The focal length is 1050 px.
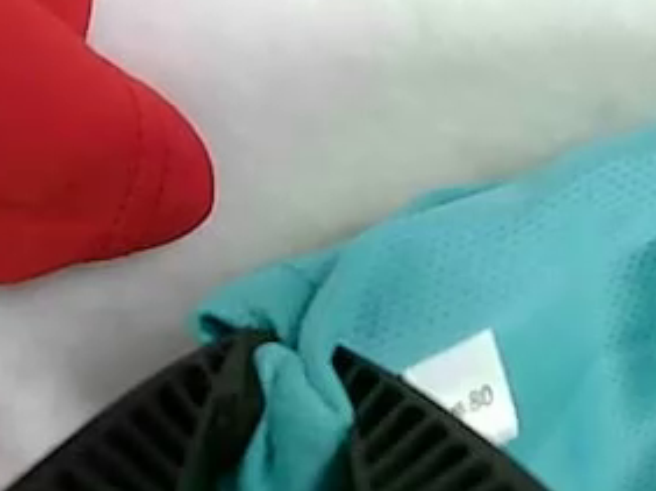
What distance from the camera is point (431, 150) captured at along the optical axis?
180mm

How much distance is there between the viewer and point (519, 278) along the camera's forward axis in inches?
5.96

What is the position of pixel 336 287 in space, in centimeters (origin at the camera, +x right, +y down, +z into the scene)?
(0.1, 0.6, 14.3)

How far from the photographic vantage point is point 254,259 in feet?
0.616

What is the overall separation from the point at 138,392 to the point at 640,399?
0.294ft

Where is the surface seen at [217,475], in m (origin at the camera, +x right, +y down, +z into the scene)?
(-0.012, 0.026, 0.119)

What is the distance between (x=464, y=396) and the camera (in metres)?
0.155

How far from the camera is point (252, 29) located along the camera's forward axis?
0.570 ft

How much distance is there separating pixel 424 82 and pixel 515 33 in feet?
0.055

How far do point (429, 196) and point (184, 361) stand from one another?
0.068 m

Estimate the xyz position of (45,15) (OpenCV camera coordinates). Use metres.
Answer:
(-0.039, -0.032, 0.144)

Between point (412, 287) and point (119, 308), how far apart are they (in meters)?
0.068

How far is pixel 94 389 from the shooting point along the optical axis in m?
0.198

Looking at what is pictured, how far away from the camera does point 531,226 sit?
149mm

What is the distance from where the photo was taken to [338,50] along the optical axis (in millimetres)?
174

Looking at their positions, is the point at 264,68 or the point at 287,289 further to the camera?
the point at 264,68

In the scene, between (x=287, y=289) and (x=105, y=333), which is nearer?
(x=287, y=289)

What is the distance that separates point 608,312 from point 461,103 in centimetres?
4.2

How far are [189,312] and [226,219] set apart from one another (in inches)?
0.76

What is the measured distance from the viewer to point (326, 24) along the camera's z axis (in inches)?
6.81
